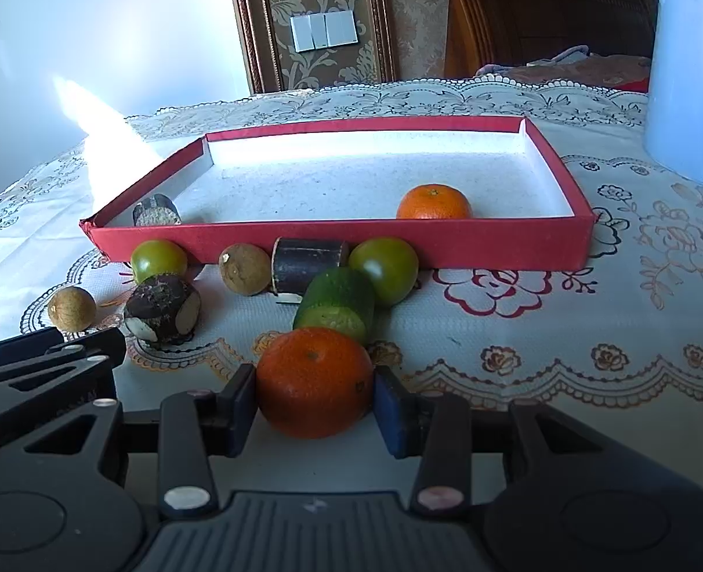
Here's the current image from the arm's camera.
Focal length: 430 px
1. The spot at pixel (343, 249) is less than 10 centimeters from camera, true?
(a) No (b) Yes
(a)
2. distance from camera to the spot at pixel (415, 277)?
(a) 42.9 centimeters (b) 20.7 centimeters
(b)
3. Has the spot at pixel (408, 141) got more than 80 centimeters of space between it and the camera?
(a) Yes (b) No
(b)
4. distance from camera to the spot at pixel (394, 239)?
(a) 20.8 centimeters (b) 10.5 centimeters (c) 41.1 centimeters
(a)
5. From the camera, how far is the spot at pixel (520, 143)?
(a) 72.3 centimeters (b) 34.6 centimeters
(b)
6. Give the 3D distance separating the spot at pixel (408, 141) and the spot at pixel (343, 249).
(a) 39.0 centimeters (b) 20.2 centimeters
(b)
